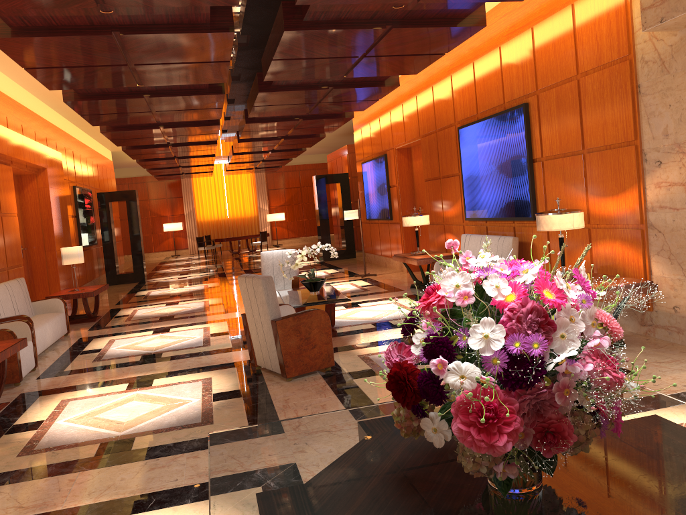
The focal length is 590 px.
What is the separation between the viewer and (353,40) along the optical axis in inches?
251

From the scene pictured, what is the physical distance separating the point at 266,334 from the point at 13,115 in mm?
7108

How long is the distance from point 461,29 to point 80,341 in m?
6.40

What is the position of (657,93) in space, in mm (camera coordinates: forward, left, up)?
(5325, -2822, 1256)

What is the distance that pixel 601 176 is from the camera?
6.12 meters

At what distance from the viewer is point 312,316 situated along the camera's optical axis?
17.8 feet

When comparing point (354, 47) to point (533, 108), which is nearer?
point (354, 47)

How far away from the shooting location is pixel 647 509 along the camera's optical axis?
4.55 feet

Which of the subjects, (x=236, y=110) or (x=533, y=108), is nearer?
(x=533, y=108)

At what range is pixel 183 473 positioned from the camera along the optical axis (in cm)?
360

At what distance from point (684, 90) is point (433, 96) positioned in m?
5.49

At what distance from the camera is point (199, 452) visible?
389 cm

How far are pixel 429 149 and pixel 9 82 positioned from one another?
7215 millimetres

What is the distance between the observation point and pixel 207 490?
334 centimetres

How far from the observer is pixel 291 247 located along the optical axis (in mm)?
25726

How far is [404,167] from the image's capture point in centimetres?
1258

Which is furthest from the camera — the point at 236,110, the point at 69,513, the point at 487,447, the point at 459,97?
the point at 236,110

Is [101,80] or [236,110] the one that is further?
[236,110]

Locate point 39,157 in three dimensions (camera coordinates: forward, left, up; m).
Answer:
(10.54, 5.39, 1.36)

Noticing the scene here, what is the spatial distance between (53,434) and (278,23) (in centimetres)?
432

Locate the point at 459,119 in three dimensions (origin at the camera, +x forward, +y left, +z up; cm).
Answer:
(928, -182, 178)

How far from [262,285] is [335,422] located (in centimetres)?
322

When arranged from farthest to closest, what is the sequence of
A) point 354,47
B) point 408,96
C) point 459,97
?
1. point 408,96
2. point 459,97
3. point 354,47
